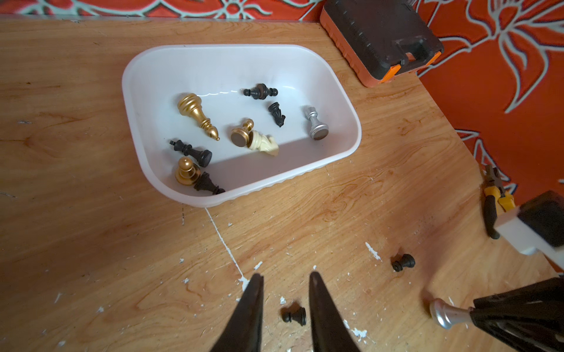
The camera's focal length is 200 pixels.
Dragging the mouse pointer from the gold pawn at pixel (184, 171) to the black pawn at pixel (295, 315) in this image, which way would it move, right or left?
Right.

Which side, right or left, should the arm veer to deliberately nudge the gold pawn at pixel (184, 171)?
Left.

